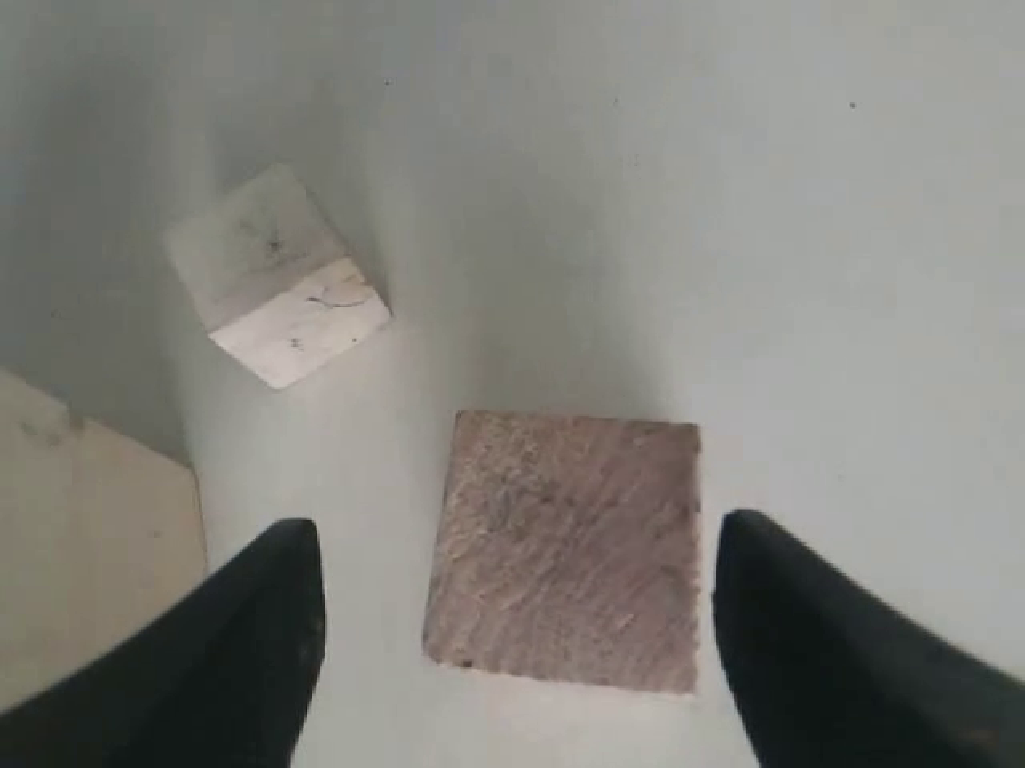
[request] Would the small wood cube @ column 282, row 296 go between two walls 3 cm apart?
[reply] No
